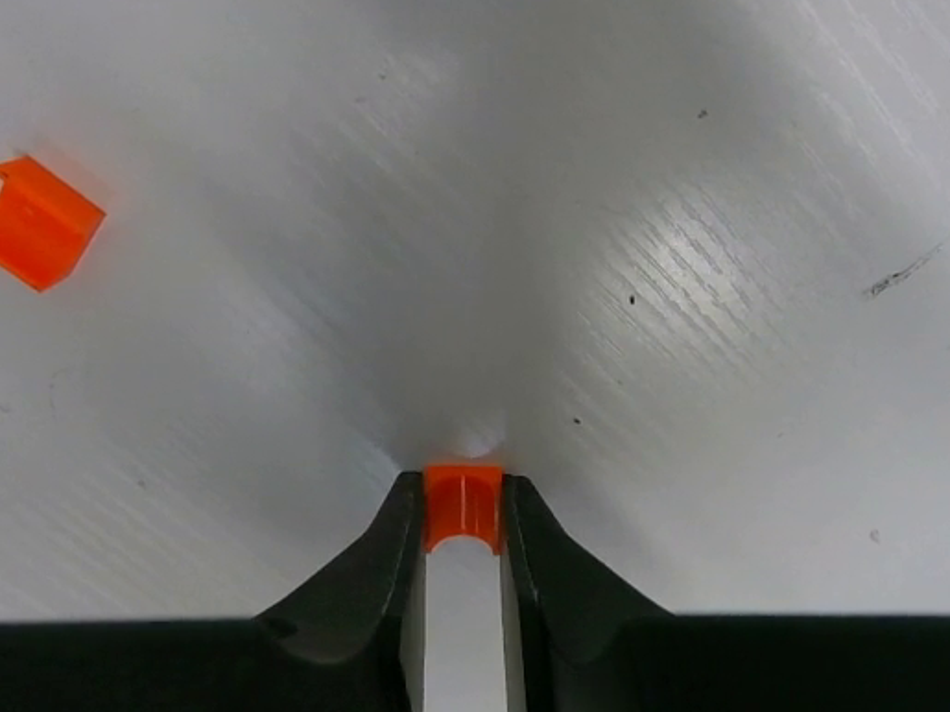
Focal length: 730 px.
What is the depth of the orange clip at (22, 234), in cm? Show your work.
Actual span ≈ 1.8 cm
Edges: (2, 266), (60, 178)
Span in pixels = √((60 − 2)² + (266 − 178)²) = 105 px
Depth = focal length × actual span / span in pixels = 730 × 1.8 / 105 = 12.5 cm
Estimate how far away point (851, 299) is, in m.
0.128
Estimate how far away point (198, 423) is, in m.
0.145
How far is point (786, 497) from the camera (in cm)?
14.7
